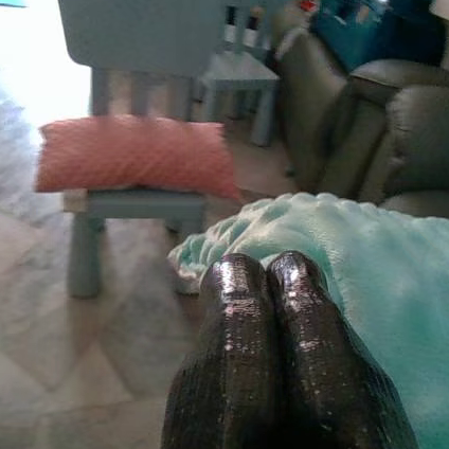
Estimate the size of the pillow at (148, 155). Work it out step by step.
True span ≈ 42.8 cm
Endpoints: (41, 152), (231, 158)
Apparent span = √((231 − 41)² + (158 − 152)²) = 190 px
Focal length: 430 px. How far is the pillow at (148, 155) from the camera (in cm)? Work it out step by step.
Depth = focal length × true span / apparent span = 430 × 42.8 / 190 = 96.9 cm
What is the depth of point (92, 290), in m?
1.115
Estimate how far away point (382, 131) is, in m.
1.056
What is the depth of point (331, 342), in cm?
6.5
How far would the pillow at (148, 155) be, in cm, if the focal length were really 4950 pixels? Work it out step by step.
Depth = focal length × true span / apparent span = 4950 × 42.8 / 190 = 1115.1 cm
